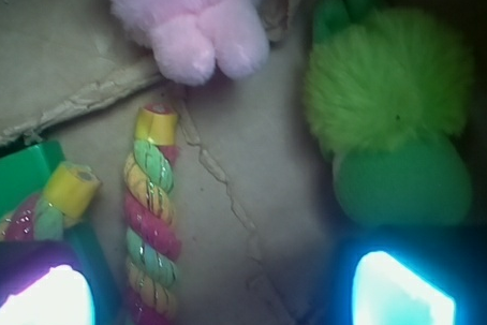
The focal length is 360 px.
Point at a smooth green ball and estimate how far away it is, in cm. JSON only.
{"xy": [416, 186], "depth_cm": 9.8}
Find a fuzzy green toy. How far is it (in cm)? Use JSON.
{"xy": [389, 69], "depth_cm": 9.9}
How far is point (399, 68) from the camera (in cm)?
9.8
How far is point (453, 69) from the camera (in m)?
0.098
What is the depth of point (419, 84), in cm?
9.7
